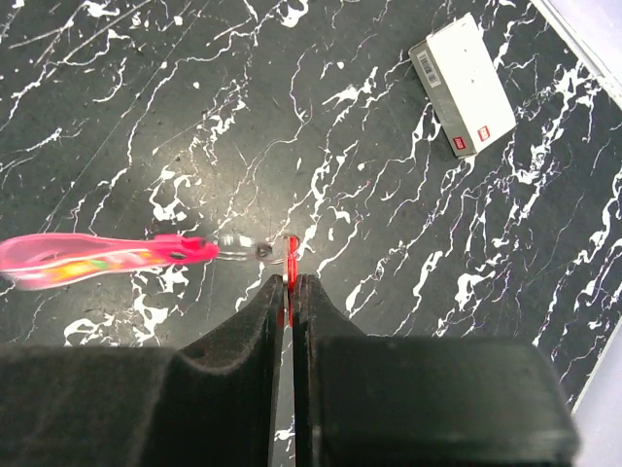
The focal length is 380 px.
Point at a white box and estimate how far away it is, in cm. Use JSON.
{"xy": [452, 62], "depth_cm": 33.4}
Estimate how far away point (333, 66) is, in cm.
33.4
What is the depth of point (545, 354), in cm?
45.0
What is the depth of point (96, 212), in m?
0.285
